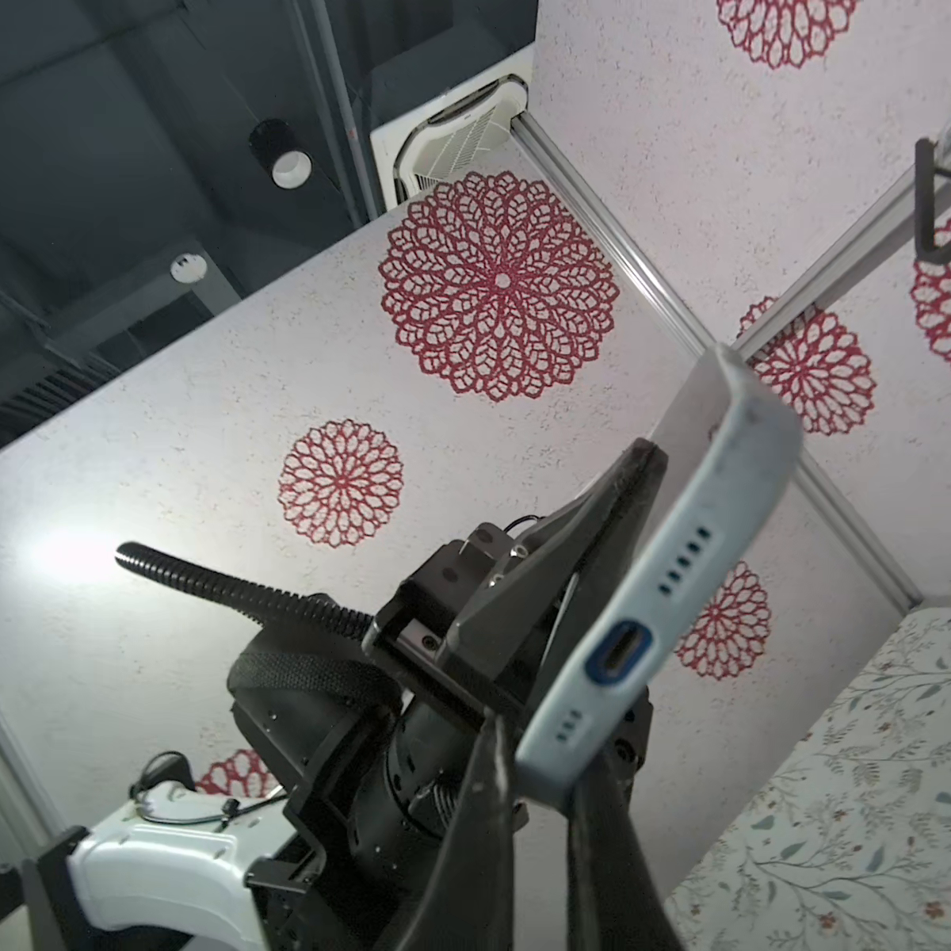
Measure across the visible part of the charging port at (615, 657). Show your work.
True size: about 1.1 cm
Endpoints: (595, 682), (643, 625)
Apparent size = sqrt((643 - 595)^2 + (682 - 625)^2) = 75 px
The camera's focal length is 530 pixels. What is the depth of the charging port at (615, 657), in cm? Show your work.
Distance = focal length * true size / apparent size = 530 * 1.1 / 75 = 7.8 cm
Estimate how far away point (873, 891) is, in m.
0.448
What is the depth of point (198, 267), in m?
2.458
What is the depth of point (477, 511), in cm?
76.4
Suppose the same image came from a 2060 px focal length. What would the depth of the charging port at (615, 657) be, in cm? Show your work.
Distance = focal length * true size / apparent size = 2060 * 1.1 / 75 = 30.2 cm
